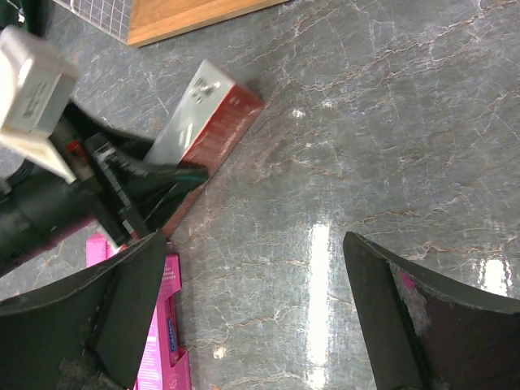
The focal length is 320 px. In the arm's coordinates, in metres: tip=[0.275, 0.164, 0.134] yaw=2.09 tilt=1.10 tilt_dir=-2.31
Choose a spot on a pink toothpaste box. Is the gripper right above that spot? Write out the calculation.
Pink toothpaste box: pixel (165, 363)
Going straight down, the gripper lands at: (336, 240)
Gap right in the picture ≈ -0.156 m
Gap up in the picture ≈ -0.111 m
Picture right, in the arm's axes = (cos(yaw), sin(yaw)) = (cos(2.09), sin(2.09)) = (-0.496, 0.868)
Picture up, in the arm's axes = (-sin(yaw), cos(yaw)) = (-0.868, -0.496)
Move = gap right × picture right + gap up × picture up = -0.156 × (-0.496, 0.868) + (-0.111) × (-0.868, -0.496) = (0.174, -0.080) m
Goal = tip + move = (0.275, 0.164) + (0.174, -0.080) = (0.449, 0.084) m
Distance to move = √(0.174² + (-0.080)²) = 0.192 m
Lined up (within 0.02 m)? 0.192 ≥ 0.02, so no
